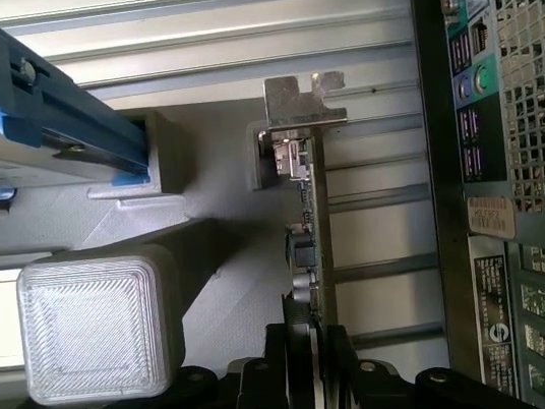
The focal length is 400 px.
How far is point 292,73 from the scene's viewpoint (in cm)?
22.1

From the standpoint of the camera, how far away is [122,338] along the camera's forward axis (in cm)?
7.5

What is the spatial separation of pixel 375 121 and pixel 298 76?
4.9 cm

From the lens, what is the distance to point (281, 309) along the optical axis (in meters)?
0.22

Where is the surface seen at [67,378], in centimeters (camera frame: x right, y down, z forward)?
(-3.9, 3.3, 7.5)

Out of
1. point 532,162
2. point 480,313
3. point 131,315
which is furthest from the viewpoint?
point 480,313

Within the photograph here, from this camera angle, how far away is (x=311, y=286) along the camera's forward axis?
14.3cm

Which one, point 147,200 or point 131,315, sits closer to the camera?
point 131,315

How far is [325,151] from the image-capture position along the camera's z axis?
0.22m

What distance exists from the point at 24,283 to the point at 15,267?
0.15 meters

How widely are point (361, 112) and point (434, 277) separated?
10.1 cm

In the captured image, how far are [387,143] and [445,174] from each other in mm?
35

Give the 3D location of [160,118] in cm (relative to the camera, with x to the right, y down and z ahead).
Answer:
(-5.2, -4.0, 18.7)

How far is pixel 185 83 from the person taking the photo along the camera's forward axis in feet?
0.73

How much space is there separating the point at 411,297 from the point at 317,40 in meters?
0.15

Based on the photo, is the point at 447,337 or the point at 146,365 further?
the point at 447,337

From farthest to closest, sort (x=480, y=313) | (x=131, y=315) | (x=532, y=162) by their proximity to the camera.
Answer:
(x=480, y=313) → (x=532, y=162) → (x=131, y=315)

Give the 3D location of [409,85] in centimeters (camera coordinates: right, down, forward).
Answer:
(7.5, -6.5, 22.1)

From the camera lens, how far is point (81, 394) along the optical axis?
7.6 centimetres

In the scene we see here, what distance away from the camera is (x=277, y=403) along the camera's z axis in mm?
86

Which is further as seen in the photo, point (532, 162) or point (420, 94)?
point (420, 94)

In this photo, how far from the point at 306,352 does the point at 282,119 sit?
7.7 centimetres

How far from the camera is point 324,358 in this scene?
0.13 metres
